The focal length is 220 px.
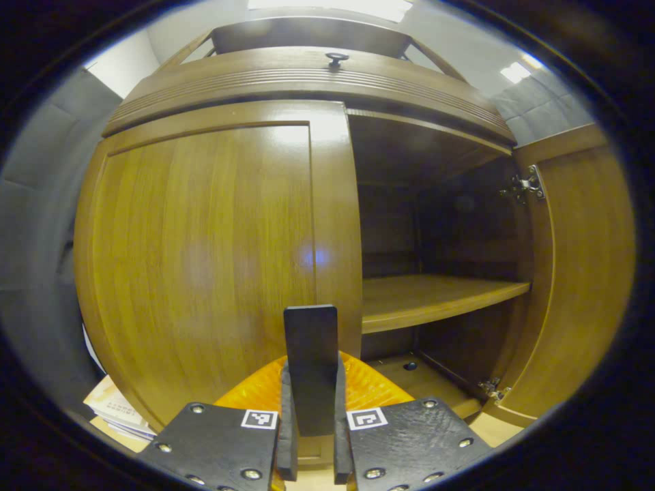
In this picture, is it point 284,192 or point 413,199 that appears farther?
point 413,199

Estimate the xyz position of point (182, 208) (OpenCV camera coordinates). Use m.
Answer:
(-0.120, -0.036, 0.151)

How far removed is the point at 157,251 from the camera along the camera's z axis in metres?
0.144

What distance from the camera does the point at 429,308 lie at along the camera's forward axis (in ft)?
0.674

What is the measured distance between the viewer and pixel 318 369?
11.1 cm

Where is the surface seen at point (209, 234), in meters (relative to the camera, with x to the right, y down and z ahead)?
(-0.094, -0.011, 0.155)

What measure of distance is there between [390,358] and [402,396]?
586mm

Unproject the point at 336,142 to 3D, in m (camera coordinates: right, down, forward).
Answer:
(0.010, -0.108, 0.181)

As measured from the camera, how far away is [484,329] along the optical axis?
1.037ft

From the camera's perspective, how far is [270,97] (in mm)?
175

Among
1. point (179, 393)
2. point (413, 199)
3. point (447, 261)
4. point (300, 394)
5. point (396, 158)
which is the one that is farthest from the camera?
point (413, 199)

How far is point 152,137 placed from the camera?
0.144 meters

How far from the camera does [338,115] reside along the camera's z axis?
182mm

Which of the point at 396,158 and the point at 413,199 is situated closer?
the point at 396,158

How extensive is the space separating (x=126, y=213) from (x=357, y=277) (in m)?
0.225

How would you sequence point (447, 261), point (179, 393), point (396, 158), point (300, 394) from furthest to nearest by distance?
point (447, 261) > point (396, 158) > point (179, 393) > point (300, 394)

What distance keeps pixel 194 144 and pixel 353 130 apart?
18.5 cm

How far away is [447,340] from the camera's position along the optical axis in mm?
431

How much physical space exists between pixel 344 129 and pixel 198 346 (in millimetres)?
264

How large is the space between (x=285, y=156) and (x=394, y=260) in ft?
1.542

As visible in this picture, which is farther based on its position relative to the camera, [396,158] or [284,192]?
[396,158]

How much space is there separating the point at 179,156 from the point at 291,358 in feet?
0.683

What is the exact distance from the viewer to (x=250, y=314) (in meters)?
0.157
